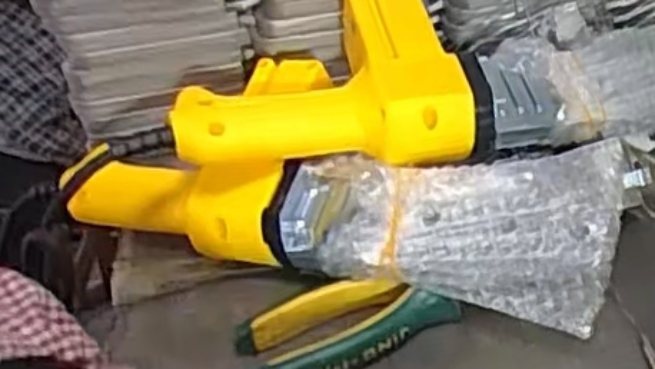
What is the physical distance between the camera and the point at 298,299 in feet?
1.488

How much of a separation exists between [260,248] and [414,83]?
11.9 centimetres

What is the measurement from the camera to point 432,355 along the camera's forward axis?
42.5 centimetres

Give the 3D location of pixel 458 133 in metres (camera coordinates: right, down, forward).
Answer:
(0.069, -0.027, 0.463)

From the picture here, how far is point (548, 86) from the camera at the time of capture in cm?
49.3

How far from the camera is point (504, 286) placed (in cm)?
41.4

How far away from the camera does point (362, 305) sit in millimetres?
453

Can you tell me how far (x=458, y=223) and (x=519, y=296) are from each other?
48mm

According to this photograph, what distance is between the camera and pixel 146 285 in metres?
0.512

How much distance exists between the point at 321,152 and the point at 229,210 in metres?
0.056

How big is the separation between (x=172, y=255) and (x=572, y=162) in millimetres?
235

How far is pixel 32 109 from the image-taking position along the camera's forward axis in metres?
1.077

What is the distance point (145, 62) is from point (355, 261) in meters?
0.220

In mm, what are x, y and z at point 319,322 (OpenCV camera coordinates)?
(-3, 70, 457)

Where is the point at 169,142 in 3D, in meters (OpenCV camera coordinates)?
(-0.078, -0.021, 0.473)

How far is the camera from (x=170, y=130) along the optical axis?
46.9 centimetres

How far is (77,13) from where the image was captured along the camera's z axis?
57.1cm
